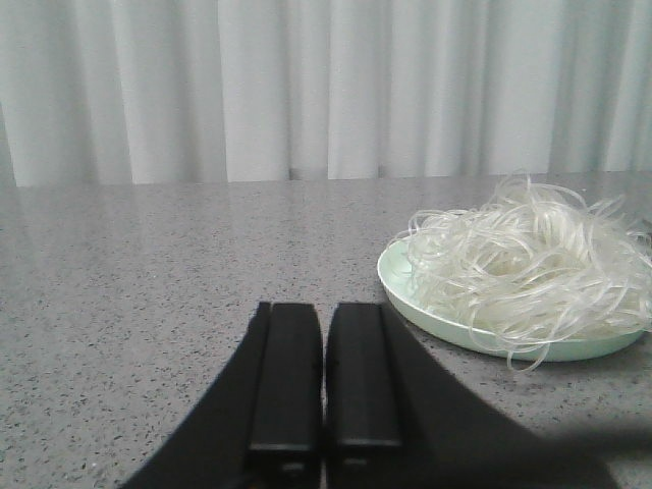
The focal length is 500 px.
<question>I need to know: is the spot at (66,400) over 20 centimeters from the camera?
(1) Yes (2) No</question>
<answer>1</answer>
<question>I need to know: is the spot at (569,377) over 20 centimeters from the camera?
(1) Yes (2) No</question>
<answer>1</answer>
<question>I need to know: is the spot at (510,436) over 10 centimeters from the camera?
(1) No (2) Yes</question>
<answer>1</answer>
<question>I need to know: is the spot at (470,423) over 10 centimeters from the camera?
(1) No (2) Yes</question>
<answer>1</answer>
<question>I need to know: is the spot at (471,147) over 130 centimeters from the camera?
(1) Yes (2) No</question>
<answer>2</answer>
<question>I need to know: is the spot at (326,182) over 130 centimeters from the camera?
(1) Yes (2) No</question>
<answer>2</answer>
